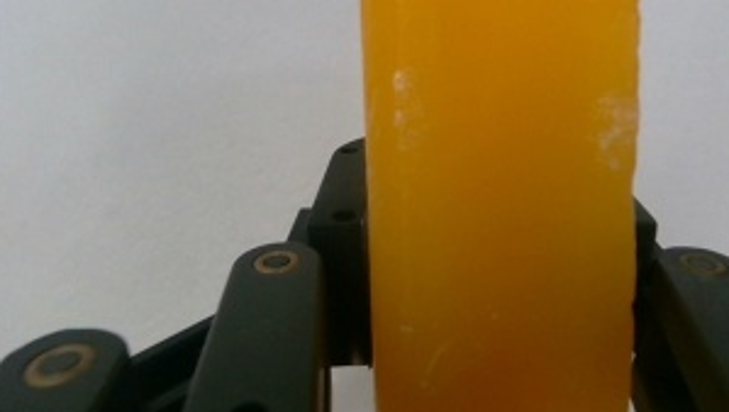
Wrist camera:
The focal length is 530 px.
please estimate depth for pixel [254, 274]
7.6 cm
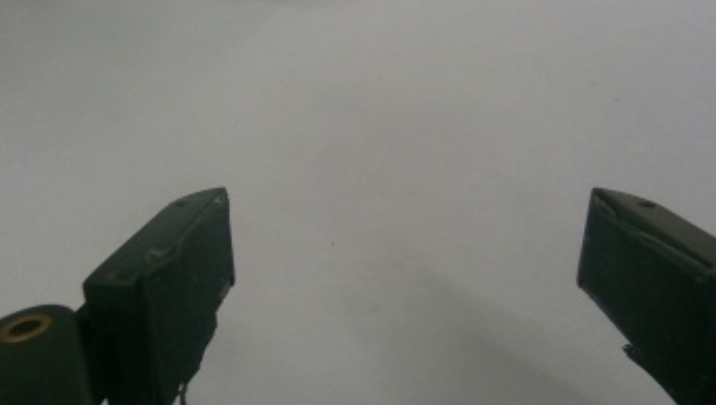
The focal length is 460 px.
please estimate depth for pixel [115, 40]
20.7 cm
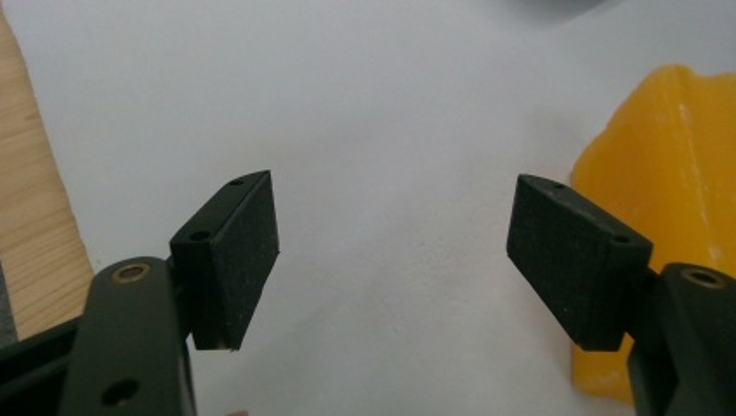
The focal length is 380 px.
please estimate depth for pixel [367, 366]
14.5 cm
